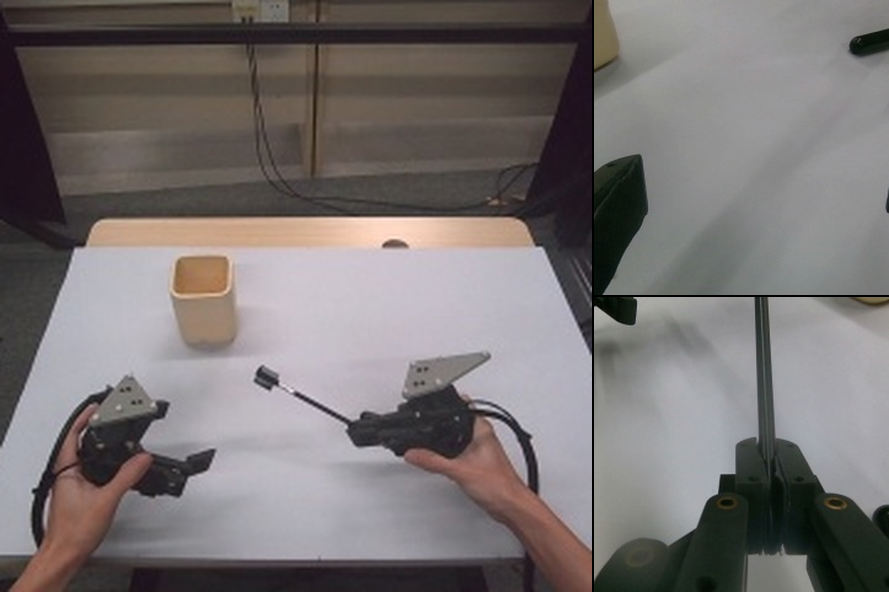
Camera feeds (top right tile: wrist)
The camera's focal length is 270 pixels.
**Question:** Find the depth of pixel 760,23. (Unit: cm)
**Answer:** 28.1 cm

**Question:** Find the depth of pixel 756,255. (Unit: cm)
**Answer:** 14.5 cm

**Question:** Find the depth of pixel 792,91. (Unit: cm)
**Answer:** 22.5 cm

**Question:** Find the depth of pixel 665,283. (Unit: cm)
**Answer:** 13.3 cm

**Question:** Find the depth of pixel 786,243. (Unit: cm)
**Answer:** 15.0 cm

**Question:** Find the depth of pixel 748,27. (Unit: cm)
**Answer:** 27.5 cm

